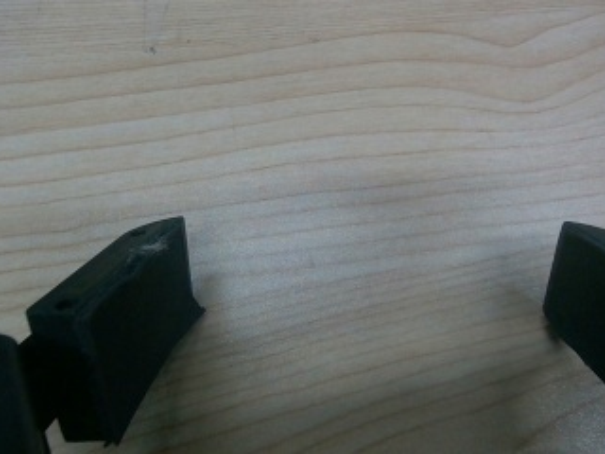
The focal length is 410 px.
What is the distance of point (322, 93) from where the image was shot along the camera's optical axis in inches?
5.11

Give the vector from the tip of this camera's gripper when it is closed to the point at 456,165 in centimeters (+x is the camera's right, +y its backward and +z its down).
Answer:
(2.7, -0.3, -2.5)

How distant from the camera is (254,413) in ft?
0.30

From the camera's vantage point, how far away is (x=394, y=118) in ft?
0.41

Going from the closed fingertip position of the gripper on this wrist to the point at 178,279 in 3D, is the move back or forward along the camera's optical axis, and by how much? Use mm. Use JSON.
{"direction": "back", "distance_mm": 27}

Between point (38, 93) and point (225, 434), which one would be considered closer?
point (225, 434)

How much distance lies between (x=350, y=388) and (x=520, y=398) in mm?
38

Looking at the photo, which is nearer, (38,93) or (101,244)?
(101,244)

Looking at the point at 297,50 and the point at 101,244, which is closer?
the point at 101,244

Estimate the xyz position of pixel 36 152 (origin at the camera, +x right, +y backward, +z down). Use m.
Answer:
(-0.078, -0.126, -0.022)

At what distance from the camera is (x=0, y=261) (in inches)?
4.38

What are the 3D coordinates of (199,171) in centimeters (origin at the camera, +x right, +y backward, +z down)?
(-2.9, -12.0, -1.6)

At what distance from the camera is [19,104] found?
0.440 feet

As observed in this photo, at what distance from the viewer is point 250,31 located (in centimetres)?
14.4

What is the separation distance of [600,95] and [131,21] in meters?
0.16

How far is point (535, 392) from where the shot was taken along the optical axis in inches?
3.48

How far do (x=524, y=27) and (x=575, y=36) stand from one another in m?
0.02

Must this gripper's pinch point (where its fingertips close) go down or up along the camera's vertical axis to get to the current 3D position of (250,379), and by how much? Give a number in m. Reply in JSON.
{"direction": "down", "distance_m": 0.027}

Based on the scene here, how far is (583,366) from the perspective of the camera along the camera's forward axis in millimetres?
90

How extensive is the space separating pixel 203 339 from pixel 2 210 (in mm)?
69

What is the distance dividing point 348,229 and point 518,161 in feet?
0.18

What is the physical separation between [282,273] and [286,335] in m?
0.02

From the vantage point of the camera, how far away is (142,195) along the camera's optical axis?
0.385 feet

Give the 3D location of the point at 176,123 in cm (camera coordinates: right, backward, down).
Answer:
(-3.8, -12.8, -3.1)

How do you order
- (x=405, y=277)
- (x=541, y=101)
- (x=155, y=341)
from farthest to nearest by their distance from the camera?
(x=541, y=101)
(x=405, y=277)
(x=155, y=341)

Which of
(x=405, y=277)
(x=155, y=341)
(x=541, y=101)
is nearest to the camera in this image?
(x=155, y=341)

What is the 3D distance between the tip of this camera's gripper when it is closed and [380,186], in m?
0.02
